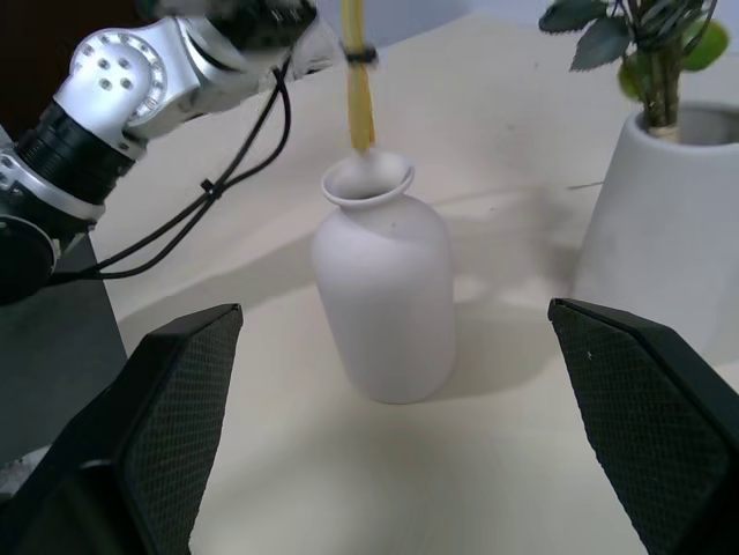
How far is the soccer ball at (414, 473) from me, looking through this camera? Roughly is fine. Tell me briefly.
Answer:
I can't find the soccer ball in this picture.
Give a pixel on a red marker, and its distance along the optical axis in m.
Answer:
There isn't a red marker in this view.
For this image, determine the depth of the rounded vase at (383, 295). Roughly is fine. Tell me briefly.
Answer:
In this image, the depth of the rounded vase at (383, 295) is roughly 0.23m.
